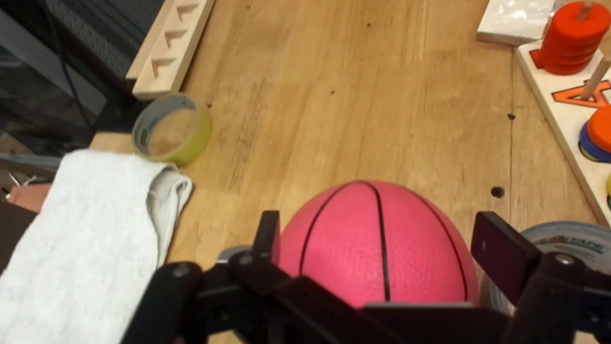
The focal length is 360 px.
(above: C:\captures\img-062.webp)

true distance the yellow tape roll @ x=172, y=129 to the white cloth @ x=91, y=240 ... 14 cm
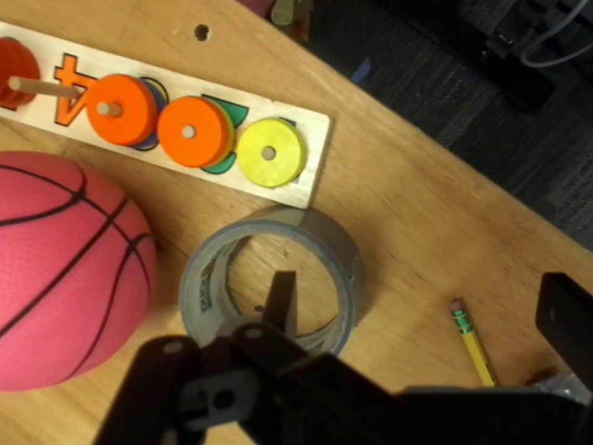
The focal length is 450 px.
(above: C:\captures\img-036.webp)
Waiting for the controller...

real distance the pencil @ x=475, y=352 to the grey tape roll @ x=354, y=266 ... 9 cm
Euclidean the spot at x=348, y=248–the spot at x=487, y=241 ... 8 cm
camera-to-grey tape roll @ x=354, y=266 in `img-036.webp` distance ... 24 cm
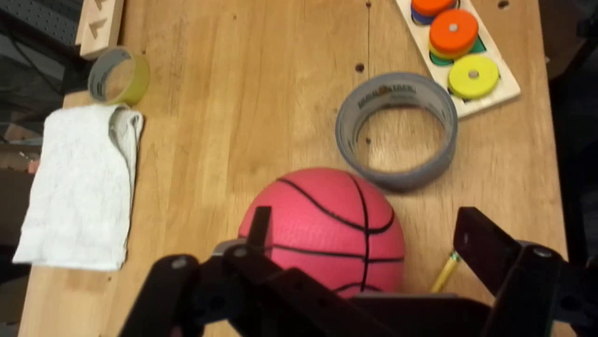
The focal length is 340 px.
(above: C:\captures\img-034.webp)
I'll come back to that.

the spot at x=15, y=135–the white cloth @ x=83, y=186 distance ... 162 cm
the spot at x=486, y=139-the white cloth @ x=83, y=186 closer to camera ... the spot at x=486, y=139
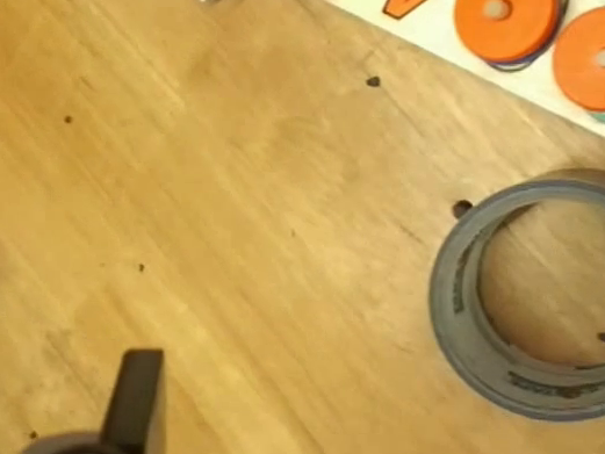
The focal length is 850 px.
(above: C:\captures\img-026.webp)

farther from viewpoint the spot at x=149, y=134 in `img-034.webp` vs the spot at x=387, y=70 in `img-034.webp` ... the spot at x=149, y=134 in `img-034.webp`
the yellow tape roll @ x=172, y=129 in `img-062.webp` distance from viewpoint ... 40 cm
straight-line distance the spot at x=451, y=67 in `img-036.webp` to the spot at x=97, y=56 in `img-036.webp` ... 102 cm
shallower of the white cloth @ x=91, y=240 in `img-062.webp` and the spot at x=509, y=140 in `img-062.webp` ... the spot at x=509, y=140 in `img-062.webp`
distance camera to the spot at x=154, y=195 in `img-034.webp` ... 40 cm
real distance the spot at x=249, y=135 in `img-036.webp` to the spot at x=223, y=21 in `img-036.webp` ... 7 cm
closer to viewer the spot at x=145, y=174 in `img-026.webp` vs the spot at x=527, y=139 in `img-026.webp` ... the spot at x=527, y=139 in `img-026.webp`
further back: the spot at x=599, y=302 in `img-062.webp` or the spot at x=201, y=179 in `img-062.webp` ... the spot at x=201, y=179 in `img-062.webp`
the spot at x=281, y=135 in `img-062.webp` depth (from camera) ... 36 cm
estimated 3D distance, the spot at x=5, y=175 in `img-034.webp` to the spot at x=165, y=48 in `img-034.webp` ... 59 cm
